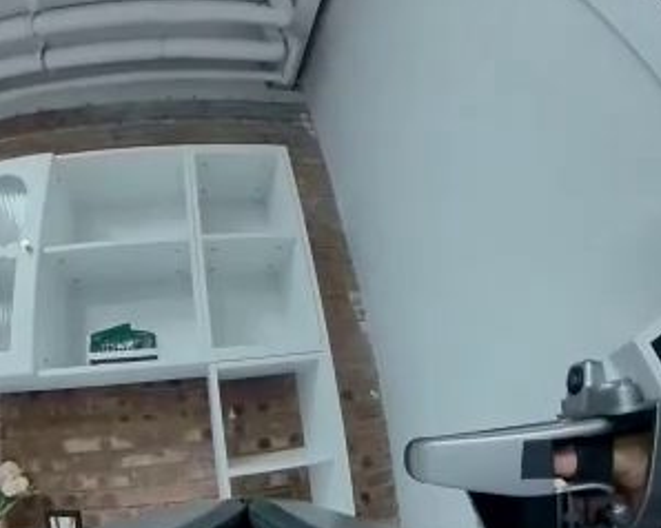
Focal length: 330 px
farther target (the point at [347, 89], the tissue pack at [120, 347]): The point at [347, 89].
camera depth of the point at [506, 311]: 732 mm.
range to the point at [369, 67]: 1180 mm.
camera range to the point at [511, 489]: 134 mm.
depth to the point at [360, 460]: 1012 mm.
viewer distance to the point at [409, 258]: 1049 mm.
